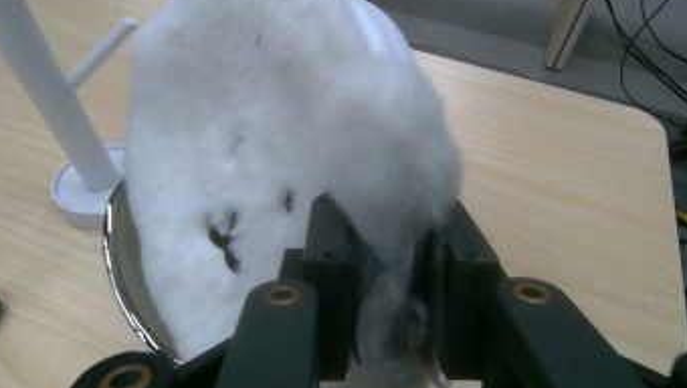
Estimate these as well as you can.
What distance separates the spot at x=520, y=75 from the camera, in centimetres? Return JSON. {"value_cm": 143.2}
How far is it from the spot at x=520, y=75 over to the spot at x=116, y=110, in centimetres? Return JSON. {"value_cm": 137.0}
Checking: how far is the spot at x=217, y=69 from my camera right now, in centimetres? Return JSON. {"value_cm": 12.7}
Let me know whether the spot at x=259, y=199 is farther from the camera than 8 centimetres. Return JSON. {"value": true}
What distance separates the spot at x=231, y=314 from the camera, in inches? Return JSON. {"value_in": 4.4}
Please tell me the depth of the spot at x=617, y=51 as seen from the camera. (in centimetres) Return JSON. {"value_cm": 151.3}
